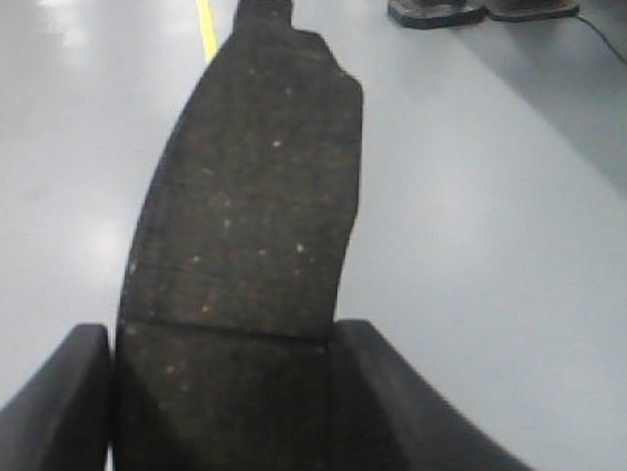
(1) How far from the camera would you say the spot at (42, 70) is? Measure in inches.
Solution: 121
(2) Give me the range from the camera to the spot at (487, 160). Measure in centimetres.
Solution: 228
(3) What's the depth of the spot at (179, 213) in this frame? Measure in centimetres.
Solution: 12
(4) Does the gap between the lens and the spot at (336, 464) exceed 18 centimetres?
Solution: no
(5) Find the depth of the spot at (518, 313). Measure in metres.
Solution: 1.71
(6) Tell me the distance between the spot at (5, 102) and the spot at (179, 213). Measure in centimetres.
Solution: 295
